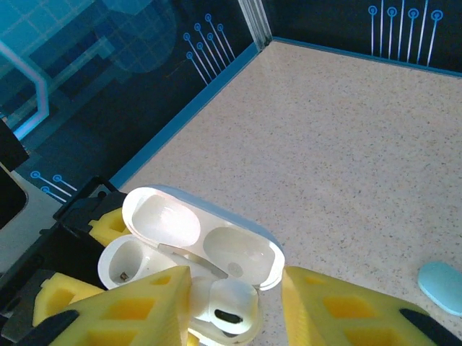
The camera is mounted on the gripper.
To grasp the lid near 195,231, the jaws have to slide left.
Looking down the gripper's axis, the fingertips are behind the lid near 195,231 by 0.4 inches.
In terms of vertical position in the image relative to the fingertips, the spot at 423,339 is further down.
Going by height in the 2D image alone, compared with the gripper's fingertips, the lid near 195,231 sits higher.
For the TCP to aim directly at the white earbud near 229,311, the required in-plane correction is 0.1 inches left and 0.1 inches down.
